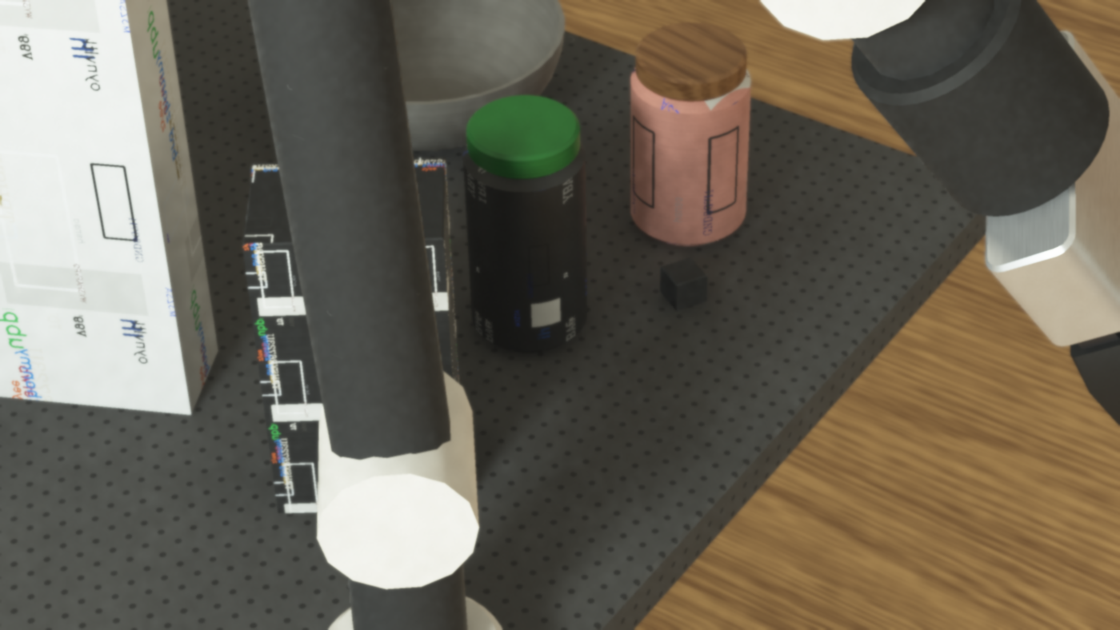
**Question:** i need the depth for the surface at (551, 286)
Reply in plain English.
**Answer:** Around 4.2 ft.

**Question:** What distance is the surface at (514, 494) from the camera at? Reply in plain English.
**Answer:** I'd say 4.0 ft.

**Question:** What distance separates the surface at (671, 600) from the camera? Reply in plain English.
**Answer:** Maybe 7.9 ft.

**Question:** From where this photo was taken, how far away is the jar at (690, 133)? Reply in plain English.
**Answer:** I'd estimate 4.3 ft.

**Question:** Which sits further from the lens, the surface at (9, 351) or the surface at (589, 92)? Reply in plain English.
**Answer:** That's the surface at (589, 92).

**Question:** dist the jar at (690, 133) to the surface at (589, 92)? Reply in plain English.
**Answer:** Around 0.6 ft.

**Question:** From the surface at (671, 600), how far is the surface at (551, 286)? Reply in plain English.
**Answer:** Looks like 3.9 ft.

